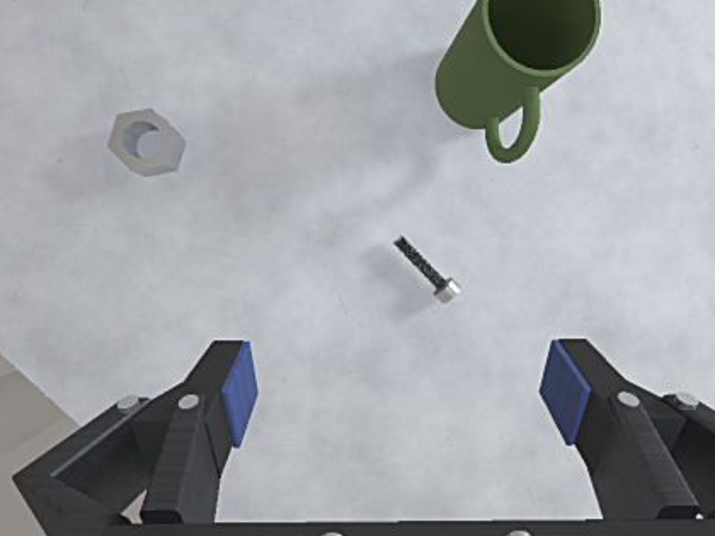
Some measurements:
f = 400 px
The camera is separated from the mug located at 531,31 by 26.3 cm.
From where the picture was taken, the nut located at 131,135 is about 27.8 cm away.
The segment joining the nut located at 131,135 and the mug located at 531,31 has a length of 28.3 cm.
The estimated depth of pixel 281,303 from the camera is 30.0 cm.
